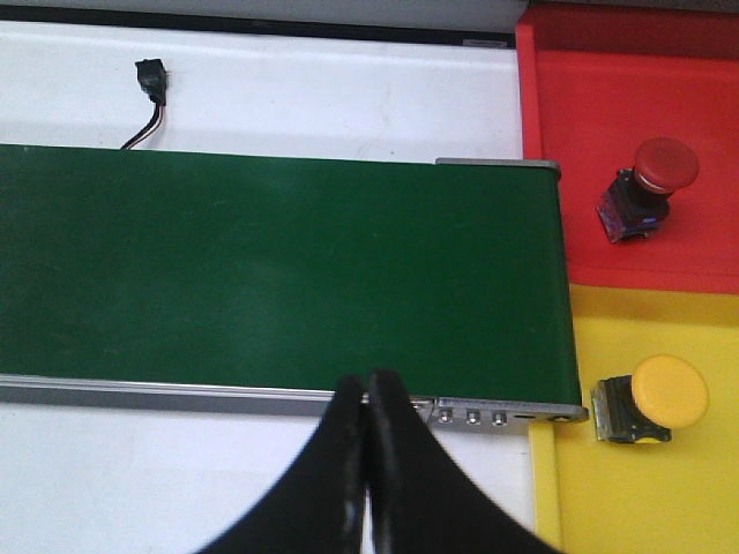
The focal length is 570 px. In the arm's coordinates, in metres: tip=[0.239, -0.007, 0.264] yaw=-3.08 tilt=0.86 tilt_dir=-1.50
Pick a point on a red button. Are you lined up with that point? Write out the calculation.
Red button: pixel (665, 164)
Where the gripper would land if it went straight down: (387, 522)
Gap right in the picture ≈ 0.179 m
Gap up in the picture ≈ 0.193 m
Picture right, in the arm's axes = (cos(yaw), sin(yaw)) = (cos(-3.08), sin(-3.08)) = (-0.998, -0.062)
Picture up, in the arm's axes = (-sin(yaw), cos(yaw)) = (0.062, -0.998)
Move = gap right × picture right + gap up × picture up = 0.179 × (-0.998, -0.062) + 0.193 × (0.062, -0.998) = (-0.167, -0.204) m
New position = tip + move = (0.239, -0.007) + (-0.167, -0.204) = (0.072, -0.211) m
Distance to move = √((-0.167)² + (-0.204)²) = 0.264 m
Lined up (within 0.02 m)? 0.264 ≥ 0.02, so no
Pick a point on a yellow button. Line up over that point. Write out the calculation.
Yellow button: pixel (667, 387)
Where the gripper would land if it went straight down: (387, 522)
Gap right in the picture ≈ 0.147 m
Gap up in the picture ≈ 0.056 m
Picture right, in the arm's axes = (cos(yaw), sin(yaw)) = (cos(-3.08), sin(-3.08)) = (-0.998, -0.062)
Picture up, in the arm's axes = (-sin(yaw), cos(yaw)) = (0.062, -0.998)
Move = gap right × picture right + gap up × picture up = 0.147 × (-0.998, -0.062) + 0.056 × (0.062, -0.998) = (-0.143, -0.065) m
New position = tip + move = (0.239, -0.007) + (-0.143, -0.065) = (0.096, -0.072) m
Distance to move = √((-0.143)² + (-0.065)²) = 0.157 m
Already lined up (within 0.02 m)? 0.157 ≥ 0.02, so no
